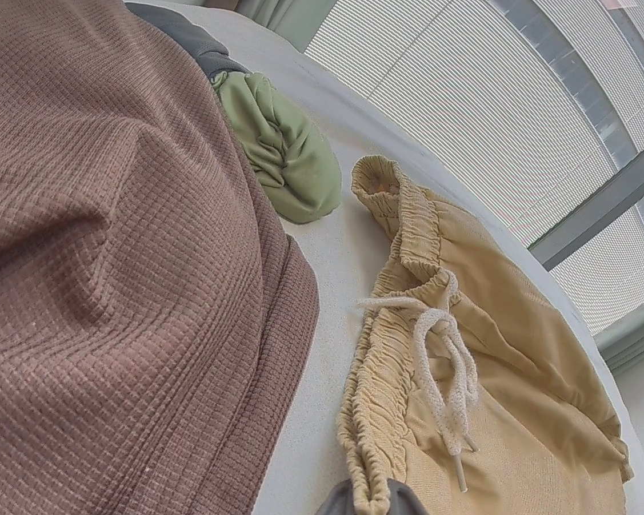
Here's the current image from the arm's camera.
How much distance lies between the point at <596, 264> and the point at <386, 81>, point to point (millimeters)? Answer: Around 1294 mm
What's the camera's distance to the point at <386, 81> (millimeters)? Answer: Around 1058 mm
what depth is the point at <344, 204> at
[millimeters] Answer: Around 252 mm
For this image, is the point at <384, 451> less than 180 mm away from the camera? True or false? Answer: True
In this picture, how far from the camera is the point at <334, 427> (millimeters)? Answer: Around 106 mm
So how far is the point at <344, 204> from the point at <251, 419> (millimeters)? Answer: Around 196 mm
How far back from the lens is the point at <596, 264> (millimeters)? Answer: Around 1118 mm
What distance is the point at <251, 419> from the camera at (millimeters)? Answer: Around 86 mm
